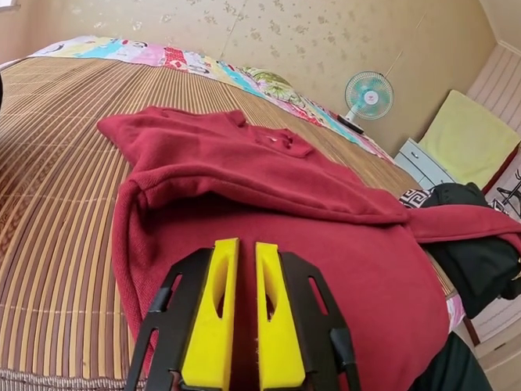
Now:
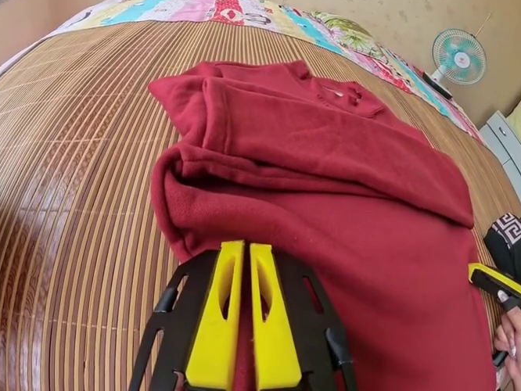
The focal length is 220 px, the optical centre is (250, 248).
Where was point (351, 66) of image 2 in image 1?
[271, 105]
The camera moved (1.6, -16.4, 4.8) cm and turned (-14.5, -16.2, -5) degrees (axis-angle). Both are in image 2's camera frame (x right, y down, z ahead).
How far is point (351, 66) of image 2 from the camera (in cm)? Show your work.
In image 1: (271, 105)
Lens distortion: too large to triangulate
Estimated depth ≈ 51.8 cm
